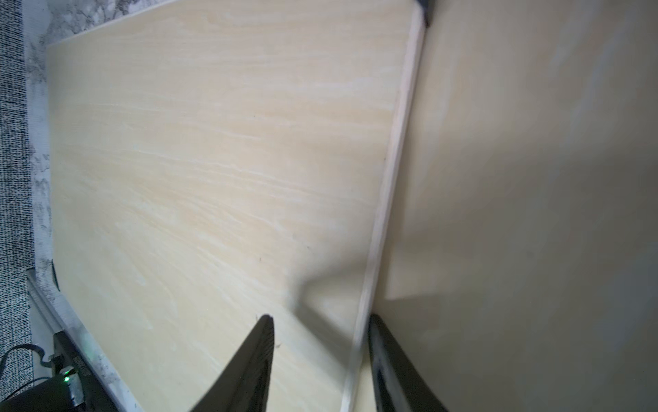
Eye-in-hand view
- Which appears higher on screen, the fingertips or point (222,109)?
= point (222,109)
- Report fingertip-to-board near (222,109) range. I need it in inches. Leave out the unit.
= 4.5
